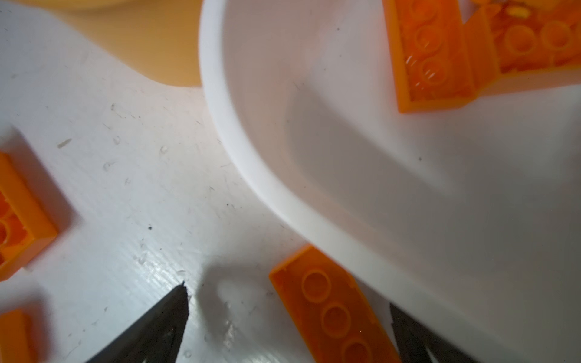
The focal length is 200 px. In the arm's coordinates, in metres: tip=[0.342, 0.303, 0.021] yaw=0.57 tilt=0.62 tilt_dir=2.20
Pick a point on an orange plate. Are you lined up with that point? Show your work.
Orange plate: pixel (330, 313)
Spot straight below the gripper: (287, 294)
Gap right in the image ≈ 0.019 m
Gap up in the image ≈ -0.005 m
Image right, in the arm's axes = (cos(yaw), sin(yaw)) = (cos(0.57), sin(0.57)) = (0.842, 0.540)
Image up, in the arm's axes = (-sin(yaw), cos(yaw)) = (-0.540, 0.842)
Move = gap right × image right + gap up × image up = 0.019 × (0.842, 0.540) + (-0.005) × (-0.540, 0.842) = (0.019, 0.006) m
Goal = tip + move = (0.342, 0.303) + (0.019, 0.006) = (0.361, 0.309) m
Distance to move = √(0.019² + 0.006²) = 0.01992 m
Lined up (within 0.02 m)? 0.01992 < 0.02, so yes
